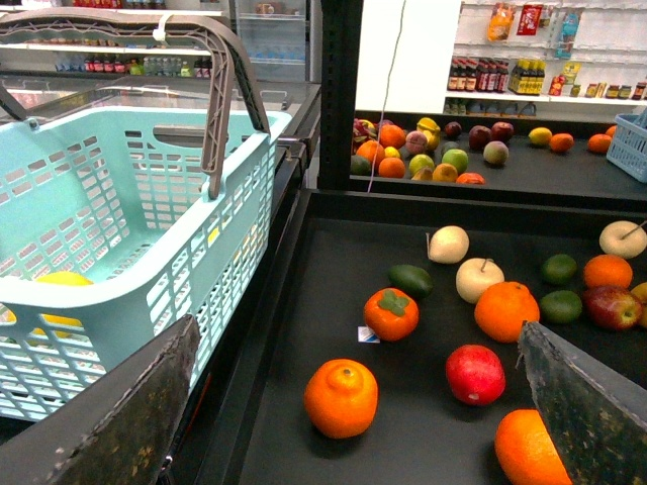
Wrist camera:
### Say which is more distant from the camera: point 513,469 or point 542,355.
Point 513,469 is the farther one.

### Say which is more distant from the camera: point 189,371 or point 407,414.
Point 407,414 is the farther one.

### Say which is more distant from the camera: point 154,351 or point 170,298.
Point 170,298 is the farther one.

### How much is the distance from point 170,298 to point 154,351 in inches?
approx 8.1 inches

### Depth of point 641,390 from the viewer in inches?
About 2.8 inches.

